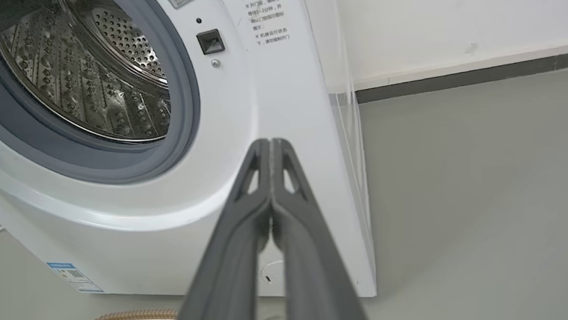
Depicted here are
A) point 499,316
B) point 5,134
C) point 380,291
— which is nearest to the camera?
point 5,134

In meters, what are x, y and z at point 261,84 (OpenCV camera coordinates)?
(-0.022, -0.073, 0.322)

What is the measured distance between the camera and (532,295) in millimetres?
531

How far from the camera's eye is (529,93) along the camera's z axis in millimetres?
835

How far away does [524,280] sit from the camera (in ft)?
1.80

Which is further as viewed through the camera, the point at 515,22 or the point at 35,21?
the point at 515,22

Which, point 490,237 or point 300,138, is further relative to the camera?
point 490,237

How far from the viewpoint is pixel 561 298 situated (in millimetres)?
516

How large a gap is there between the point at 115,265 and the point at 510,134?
845 millimetres

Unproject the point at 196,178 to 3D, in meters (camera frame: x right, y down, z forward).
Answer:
(-0.117, 0.024, 0.457)

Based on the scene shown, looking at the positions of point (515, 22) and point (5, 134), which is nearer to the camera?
point (5, 134)

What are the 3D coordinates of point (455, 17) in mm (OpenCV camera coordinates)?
(410, -343, 813)

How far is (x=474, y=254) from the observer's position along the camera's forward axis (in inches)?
23.70

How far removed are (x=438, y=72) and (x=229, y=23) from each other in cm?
76.0

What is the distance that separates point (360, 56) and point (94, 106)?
67.1 cm

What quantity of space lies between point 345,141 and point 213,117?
157mm

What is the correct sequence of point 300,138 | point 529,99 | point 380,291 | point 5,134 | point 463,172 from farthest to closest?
1. point 529,99
2. point 463,172
3. point 380,291
4. point 5,134
5. point 300,138

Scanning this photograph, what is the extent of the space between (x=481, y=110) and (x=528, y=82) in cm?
15.4

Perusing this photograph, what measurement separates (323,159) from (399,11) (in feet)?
2.04

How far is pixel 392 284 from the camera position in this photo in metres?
0.61

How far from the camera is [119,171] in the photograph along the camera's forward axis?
1.537 ft

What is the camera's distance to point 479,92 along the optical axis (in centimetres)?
89.0

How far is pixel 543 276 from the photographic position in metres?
0.55
